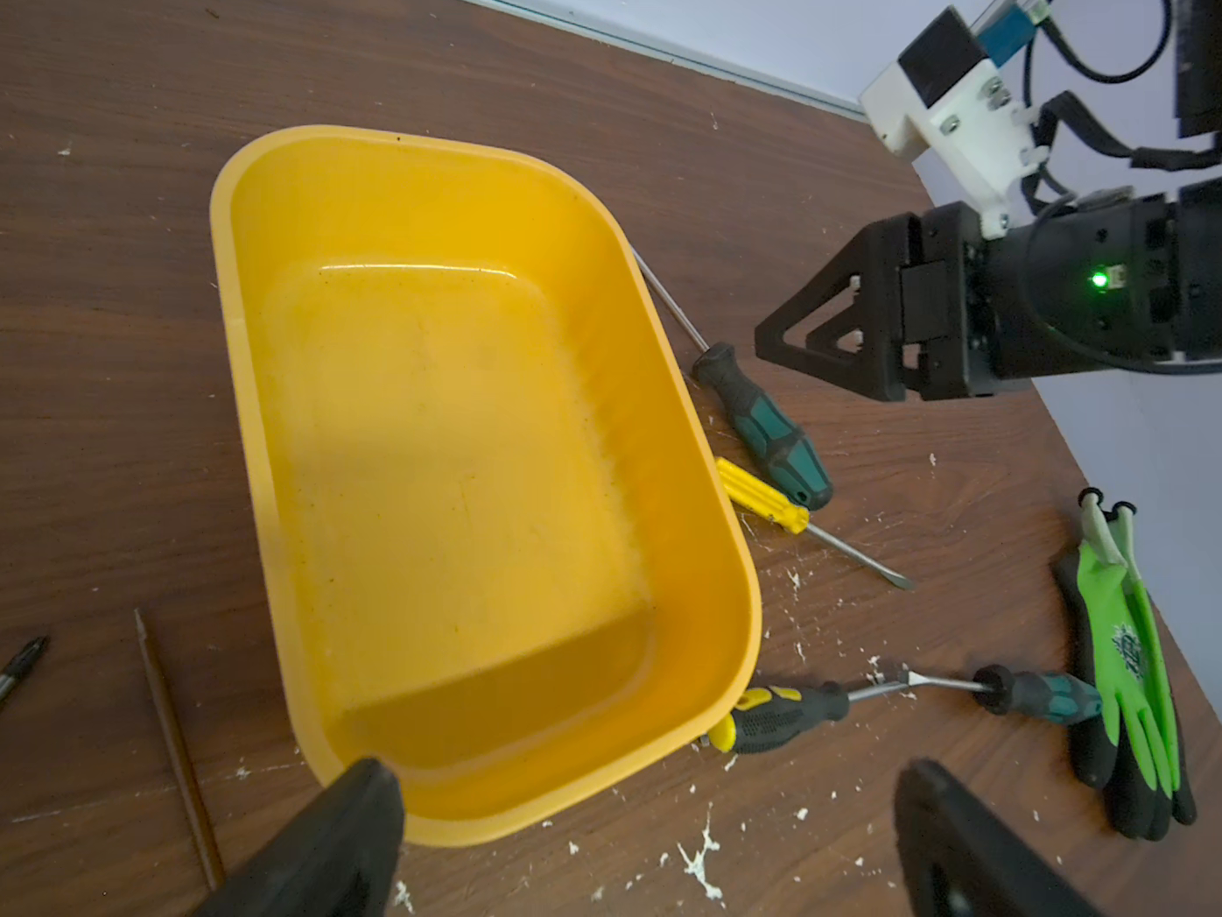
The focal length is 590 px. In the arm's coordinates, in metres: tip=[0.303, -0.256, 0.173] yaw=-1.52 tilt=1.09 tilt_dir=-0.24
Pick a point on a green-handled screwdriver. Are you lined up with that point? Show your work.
Green-handled screwdriver: pixel (770, 433)
Where the gripper would land if lowered vertically: (437, 795)
Offset right in the image ≈ 0.155 m
Offset up in the image ≈ 0.169 m
Image right, in the arm's axes = (cos(yaw), sin(yaw)) = (cos(-1.52), sin(-1.52)) = (0.051, -0.999)
Image up, in the arm's axes = (-sin(yaw), cos(yaw)) = (0.999, 0.051)
Move = offset right * image right + offset up * image up = 0.155 * (0.051, -0.999) + 0.169 * (0.999, 0.051) = (0.177, -0.146) m
Target = tip + move = (0.303, -0.256) + (0.177, -0.146) = (0.480, -0.402) m
Length of the move = sqrt(0.177^2 + (-0.146)^2) = 0.229 m
Lined up (within 0.02 m)? 0.229 >= 0.02, so no
